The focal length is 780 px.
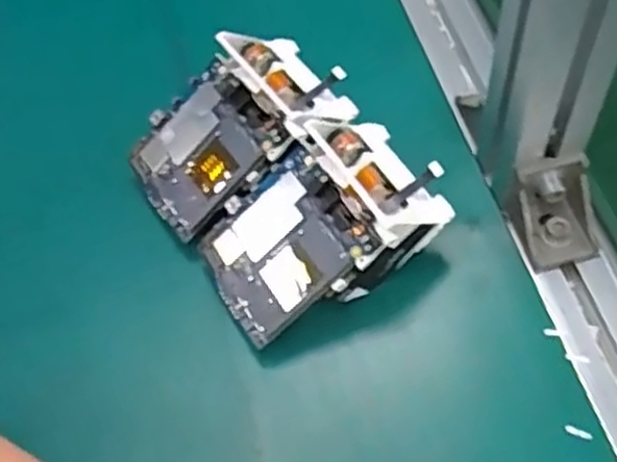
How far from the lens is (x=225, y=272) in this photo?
0.387 metres

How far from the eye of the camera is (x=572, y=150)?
381 mm

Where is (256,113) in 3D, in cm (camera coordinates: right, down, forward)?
(-2.7, -6.0, 40.0)

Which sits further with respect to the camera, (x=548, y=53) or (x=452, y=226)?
(x=452, y=226)

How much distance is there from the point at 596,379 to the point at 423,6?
0.863 ft

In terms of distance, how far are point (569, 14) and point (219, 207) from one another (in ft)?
0.626

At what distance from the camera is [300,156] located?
385 millimetres

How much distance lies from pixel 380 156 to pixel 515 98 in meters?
0.075

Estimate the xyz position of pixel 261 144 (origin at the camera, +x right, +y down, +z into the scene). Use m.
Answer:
(-0.024, -0.044, 0.396)

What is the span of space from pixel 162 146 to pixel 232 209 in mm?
62

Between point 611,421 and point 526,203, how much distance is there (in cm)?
11.0

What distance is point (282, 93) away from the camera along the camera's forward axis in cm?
41.2

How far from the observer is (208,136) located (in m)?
0.410

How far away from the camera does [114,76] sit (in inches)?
23.04

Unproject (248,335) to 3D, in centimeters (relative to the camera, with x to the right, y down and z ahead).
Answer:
(-2.9, 5.1, 37.7)

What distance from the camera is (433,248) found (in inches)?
15.99

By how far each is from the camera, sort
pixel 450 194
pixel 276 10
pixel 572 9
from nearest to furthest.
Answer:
pixel 572 9
pixel 450 194
pixel 276 10

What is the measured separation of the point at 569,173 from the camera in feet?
1.267

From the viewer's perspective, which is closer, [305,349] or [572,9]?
[572,9]

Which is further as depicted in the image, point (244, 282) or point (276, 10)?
point (276, 10)

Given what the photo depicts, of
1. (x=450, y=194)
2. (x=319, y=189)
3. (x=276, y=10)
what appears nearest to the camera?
(x=319, y=189)

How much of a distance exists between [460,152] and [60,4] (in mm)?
331

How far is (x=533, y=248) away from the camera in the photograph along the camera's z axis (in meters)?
0.393
